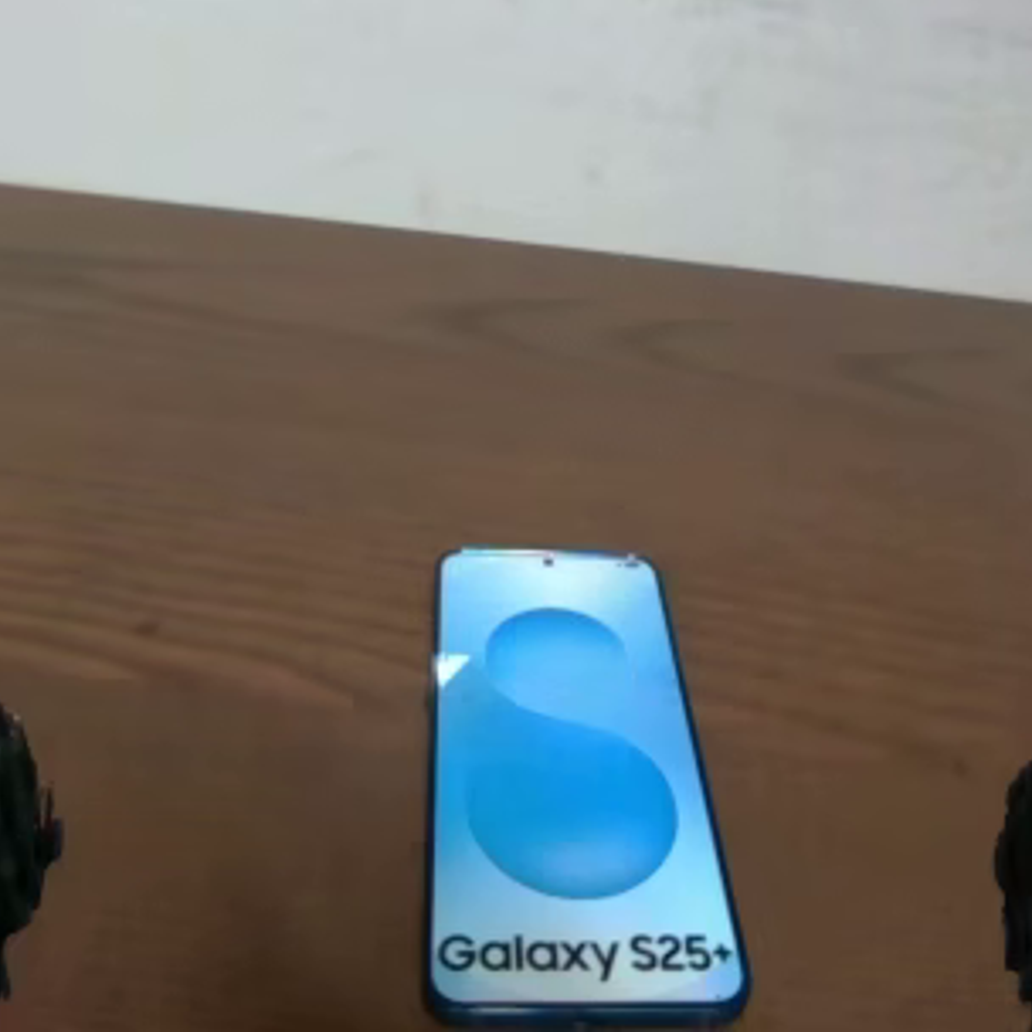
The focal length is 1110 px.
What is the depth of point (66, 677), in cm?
31.6
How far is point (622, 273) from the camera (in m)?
0.593
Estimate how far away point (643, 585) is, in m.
0.364
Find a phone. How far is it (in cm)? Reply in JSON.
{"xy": [578, 897], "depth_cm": 26.5}
